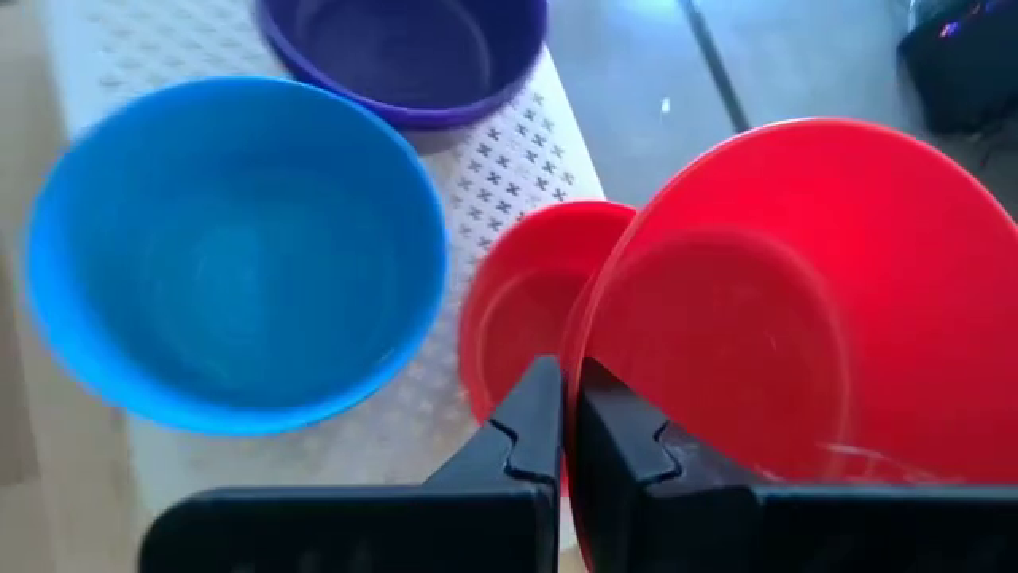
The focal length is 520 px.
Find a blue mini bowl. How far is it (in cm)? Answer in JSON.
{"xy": [239, 229], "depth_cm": 19.7}
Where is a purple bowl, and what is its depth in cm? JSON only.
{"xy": [430, 61], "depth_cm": 24.9}
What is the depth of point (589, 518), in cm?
8.4
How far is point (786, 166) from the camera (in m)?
0.13
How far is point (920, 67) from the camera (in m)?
1.85
